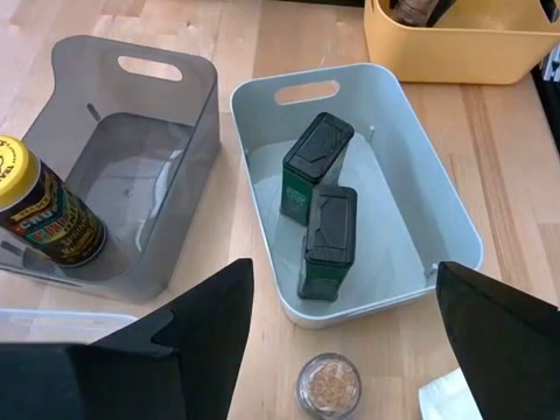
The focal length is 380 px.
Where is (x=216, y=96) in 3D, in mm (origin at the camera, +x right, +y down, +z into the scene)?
(-52, -93, 315)

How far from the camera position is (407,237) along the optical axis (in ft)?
1.064

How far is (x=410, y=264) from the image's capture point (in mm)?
315

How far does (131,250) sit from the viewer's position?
322mm

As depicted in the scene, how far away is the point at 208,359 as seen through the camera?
0.235 ft

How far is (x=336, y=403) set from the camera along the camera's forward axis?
21.7 cm

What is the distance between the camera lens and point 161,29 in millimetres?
449

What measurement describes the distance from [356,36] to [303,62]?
0.080 meters

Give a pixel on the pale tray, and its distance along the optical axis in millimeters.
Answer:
(439, 198), 272 millimeters

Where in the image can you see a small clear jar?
(328,383)

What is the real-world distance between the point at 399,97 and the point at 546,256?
19.6 cm

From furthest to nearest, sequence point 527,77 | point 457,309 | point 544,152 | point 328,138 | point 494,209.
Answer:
point 527,77
point 544,152
point 494,209
point 328,138
point 457,309

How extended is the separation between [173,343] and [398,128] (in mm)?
293

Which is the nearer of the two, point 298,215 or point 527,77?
point 298,215

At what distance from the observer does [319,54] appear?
1.433ft

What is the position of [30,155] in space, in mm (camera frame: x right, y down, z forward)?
(-147, -32, 231)

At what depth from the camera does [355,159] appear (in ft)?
1.199

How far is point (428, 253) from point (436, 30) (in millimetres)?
209

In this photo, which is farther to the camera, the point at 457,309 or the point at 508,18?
the point at 508,18
